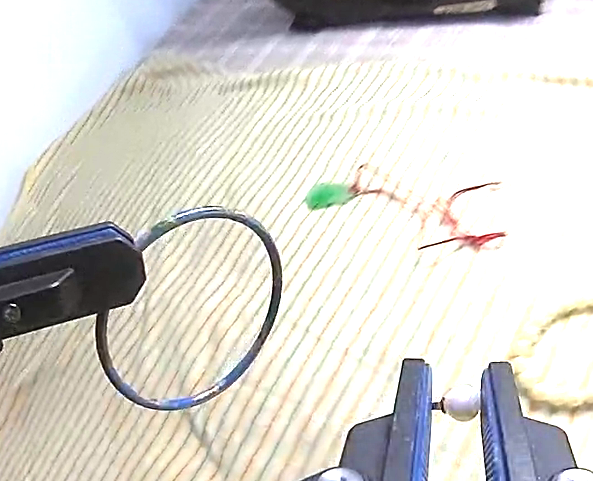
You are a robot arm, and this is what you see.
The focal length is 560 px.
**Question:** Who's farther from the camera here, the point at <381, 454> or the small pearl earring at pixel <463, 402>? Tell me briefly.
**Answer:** The small pearl earring at pixel <463, 402>, it's more distant.

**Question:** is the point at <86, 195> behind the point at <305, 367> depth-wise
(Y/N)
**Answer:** Y.

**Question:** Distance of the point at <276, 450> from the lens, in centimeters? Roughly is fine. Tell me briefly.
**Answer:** 26 cm or so.

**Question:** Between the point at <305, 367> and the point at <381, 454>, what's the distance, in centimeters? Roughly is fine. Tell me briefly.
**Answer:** They're about 19 cm apart.

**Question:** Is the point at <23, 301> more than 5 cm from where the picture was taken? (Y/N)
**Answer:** Y.

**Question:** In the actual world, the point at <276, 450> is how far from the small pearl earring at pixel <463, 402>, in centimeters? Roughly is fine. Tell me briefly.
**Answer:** Just about 16 cm.

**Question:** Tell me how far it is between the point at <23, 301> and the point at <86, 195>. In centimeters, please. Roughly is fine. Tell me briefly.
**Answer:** roughly 37 cm

